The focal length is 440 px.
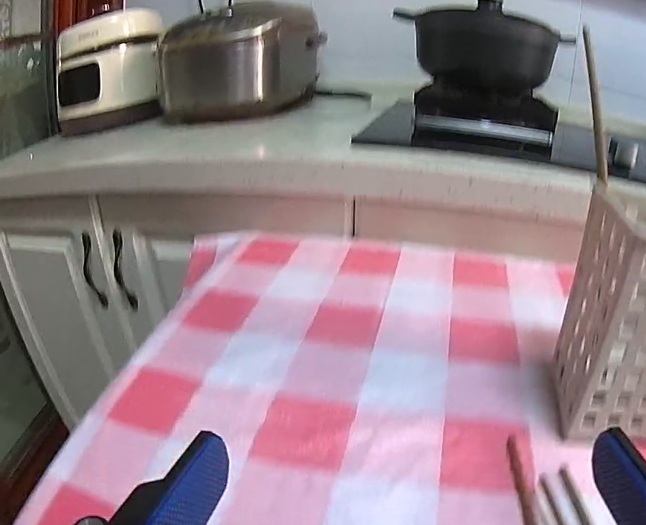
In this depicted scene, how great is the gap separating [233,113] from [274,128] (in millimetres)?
114

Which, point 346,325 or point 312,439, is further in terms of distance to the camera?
point 346,325

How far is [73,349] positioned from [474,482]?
81.3 cm

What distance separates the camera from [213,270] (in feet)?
1.50

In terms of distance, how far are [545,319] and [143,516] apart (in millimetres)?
364

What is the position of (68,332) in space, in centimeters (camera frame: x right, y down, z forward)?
(-50.2, 11.8, 75.5)

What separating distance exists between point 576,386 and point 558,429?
3.8 centimetres

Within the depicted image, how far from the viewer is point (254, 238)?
1.716 feet

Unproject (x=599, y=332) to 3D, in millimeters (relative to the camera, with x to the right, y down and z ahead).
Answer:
(144, 35, 198)

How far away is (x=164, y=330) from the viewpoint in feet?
1.21

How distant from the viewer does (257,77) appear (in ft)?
2.26

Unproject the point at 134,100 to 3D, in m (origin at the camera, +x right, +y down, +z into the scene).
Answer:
(-0.388, -0.326, 0.795)

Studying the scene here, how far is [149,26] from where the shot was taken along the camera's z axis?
0.78 metres

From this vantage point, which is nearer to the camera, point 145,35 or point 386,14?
point 145,35

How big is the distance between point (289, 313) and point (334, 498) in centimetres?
18.6

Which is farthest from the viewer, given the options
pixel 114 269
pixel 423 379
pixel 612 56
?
pixel 612 56

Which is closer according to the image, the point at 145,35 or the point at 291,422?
the point at 291,422

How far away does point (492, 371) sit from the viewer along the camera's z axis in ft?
0.98

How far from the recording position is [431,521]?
0.644 feet

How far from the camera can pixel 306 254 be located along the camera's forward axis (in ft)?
1.57

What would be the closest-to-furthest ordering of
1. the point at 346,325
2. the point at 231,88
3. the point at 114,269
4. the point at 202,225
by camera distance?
the point at 346,325 < the point at 202,225 < the point at 114,269 < the point at 231,88

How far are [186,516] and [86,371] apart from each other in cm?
85.9

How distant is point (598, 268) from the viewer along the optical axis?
0.697 ft
